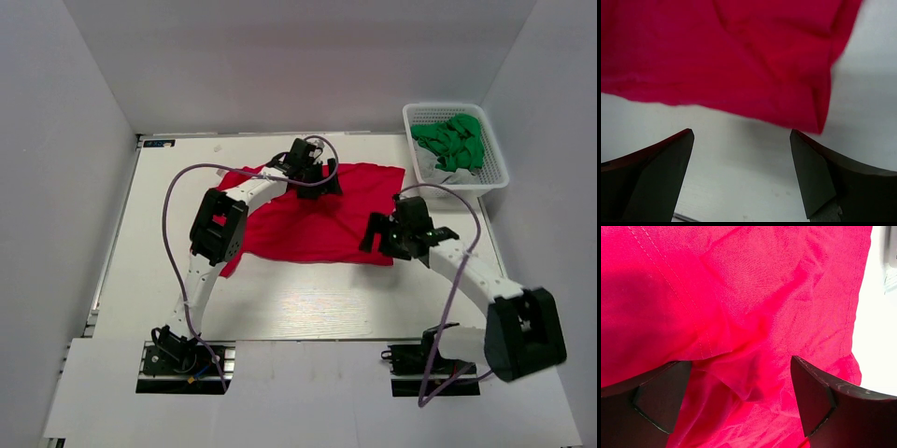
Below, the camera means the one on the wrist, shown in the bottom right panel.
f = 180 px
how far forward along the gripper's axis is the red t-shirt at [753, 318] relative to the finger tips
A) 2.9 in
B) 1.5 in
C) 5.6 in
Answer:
B) 1.5 in
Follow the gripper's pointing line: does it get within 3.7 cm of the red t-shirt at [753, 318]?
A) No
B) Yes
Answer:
B) Yes
